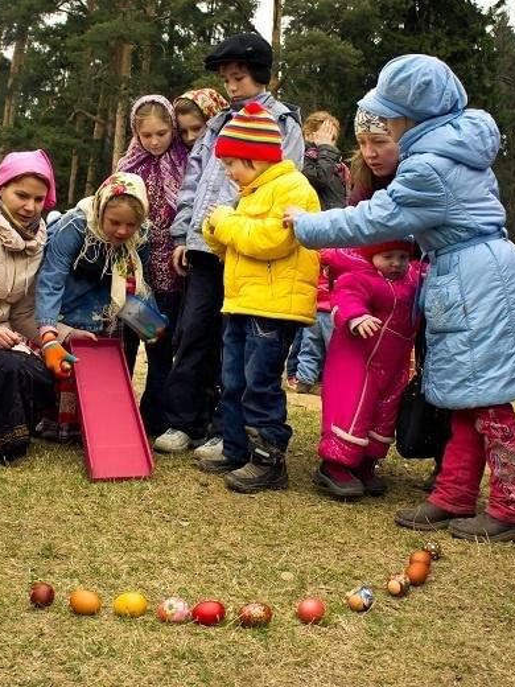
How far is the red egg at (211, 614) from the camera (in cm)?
273.4
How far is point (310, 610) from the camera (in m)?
2.79
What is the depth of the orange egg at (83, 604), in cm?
274.2
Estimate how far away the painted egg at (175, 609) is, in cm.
274.6
